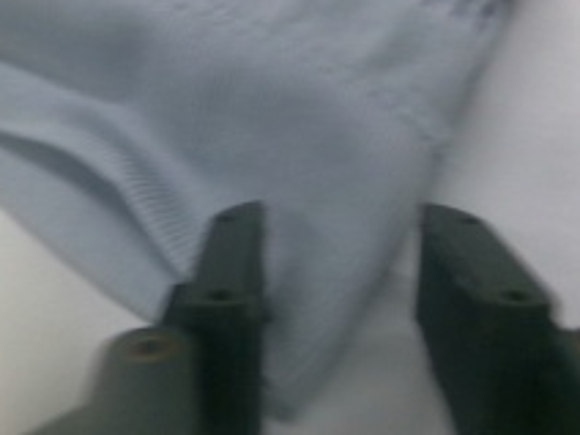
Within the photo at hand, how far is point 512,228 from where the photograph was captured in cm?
12.5

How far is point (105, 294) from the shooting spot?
0.339 feet

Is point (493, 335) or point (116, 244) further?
point (116, 244)

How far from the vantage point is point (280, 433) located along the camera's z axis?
0.101m

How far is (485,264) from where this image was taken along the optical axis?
0.268 feet

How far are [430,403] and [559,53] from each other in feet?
0.324

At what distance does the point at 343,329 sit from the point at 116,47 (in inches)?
3.06

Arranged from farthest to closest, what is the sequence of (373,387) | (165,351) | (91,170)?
(91,170) → (373,387) → (165,351)

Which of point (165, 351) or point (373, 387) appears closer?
point (165, 351)

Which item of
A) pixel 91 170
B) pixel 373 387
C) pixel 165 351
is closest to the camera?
pixel 165 351

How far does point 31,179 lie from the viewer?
125 millimetres

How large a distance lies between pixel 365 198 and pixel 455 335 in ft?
0.103

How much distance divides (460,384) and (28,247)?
8.8cm

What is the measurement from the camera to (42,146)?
0.129 metres

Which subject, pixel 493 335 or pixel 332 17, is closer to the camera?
pixel 493 335

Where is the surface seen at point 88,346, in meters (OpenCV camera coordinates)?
(-0.038, 0.025, 0.113)

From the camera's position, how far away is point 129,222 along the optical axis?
121 mm

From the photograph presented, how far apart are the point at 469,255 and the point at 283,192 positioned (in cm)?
4.0

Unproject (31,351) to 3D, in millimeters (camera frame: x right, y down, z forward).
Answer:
(-49, 26, 113)

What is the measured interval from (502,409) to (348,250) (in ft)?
0.121

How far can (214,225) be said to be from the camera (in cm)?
9.6

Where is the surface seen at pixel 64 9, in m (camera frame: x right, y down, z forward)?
(-0.050, -0.046, 0.130)

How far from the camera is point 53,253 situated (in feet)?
0.372
